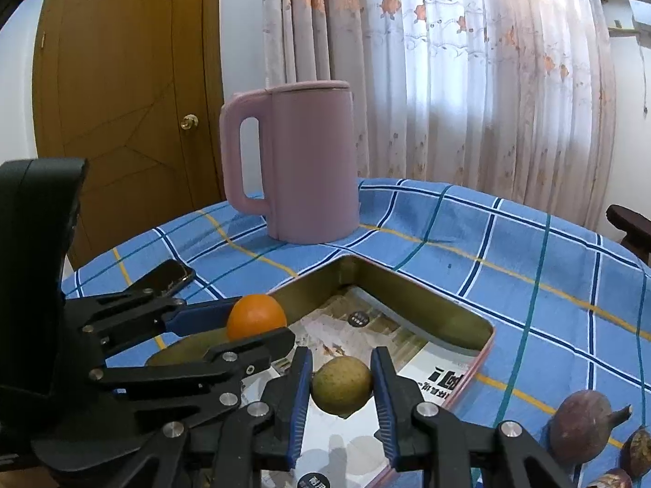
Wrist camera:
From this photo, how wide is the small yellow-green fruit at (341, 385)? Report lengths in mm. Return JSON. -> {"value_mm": 25}
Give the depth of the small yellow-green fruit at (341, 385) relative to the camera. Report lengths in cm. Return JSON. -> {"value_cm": 10.1}
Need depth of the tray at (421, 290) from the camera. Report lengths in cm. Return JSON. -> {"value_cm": 21.1}
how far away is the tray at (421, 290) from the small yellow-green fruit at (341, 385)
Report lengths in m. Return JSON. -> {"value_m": 0.130}
